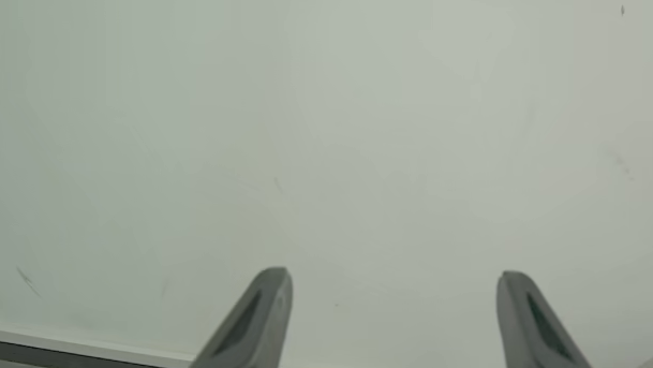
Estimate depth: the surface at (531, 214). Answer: 0.621 m
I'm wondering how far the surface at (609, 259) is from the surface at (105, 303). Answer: 0.774 m
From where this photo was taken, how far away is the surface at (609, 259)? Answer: 0.603 m
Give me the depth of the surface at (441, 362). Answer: 0.722 m
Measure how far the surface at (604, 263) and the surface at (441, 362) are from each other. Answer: 0.269 m
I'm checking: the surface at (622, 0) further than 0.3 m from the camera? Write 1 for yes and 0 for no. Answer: 1
